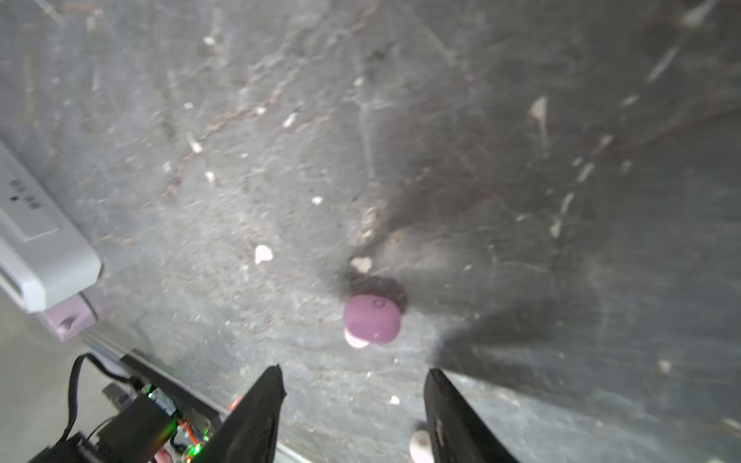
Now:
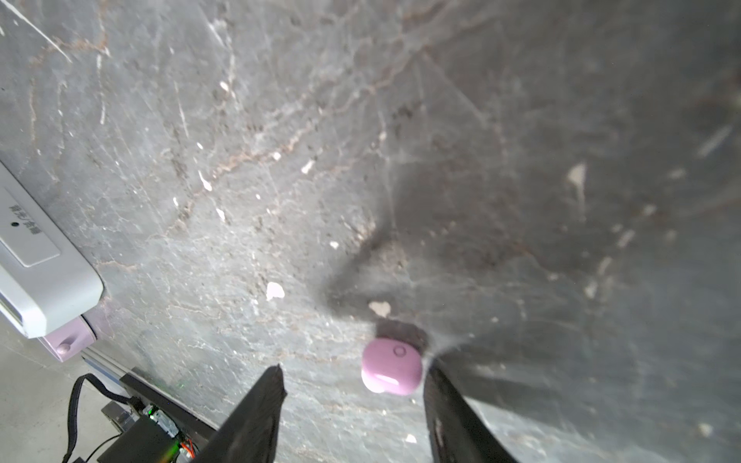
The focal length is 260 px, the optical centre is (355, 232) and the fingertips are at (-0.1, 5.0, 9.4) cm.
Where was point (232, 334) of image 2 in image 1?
[224, 304]
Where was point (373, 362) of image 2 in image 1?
[354, 318]
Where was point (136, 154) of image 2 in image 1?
[128, 119]
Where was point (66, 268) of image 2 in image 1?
[65, 243]
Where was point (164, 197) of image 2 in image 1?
[156, 163]
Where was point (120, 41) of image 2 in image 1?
[110, 1]
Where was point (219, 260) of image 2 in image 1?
[209, 225]
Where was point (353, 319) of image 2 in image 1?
[337, 278]
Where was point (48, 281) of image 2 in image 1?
[47, 255]
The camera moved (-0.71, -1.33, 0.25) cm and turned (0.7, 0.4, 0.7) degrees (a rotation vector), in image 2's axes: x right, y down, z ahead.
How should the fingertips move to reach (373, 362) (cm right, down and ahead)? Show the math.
Same point in image 1: (354, 318)
Lens distortion: small
With the camera's turn undone = (354, 318) rotated by (-0.7, -0.4, -0.7) degrees = (353, 322)
Shift in y = 322 - 362 = -40 px
Pixels from centre = 322 - 232 = 90 px
Depth = (focal length · move down - pixels from centre · move ahead) / shift = (260 · (-1.33) - 90 · 0.25) / (-40) = (-345.8 - 22.5) / (-40) = -368.3 / (-40) = 9.2 cm
Right of the camera ≈ 0.7 cm
Down from the camera ≈ 4.3 cm
From the fingertips = (right, down, depth) - fingertips = (0.7, 4.3, 9.2) - (-0.1, 5.0, 9.4) = (0.8, -0.7, -0.2) cm
Between the fingers? yes
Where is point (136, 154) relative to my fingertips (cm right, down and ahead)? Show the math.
Same point in image 1: (128, 119)
Lens distortion: small, but non-square pixels can throw off triangulation
Depth ≈ 12.0 cm
Right of the camera ≈ -10.1 cm
Down from the camera ≈ -3.4 cm
From the fingertips = (right, down, depth) - fingertips = (-10.1, -3.4, 12.0) - (-0.1, 5.0, 9.4) = (-10.0, -8.4, 2.6) cm
Between the fingers? no
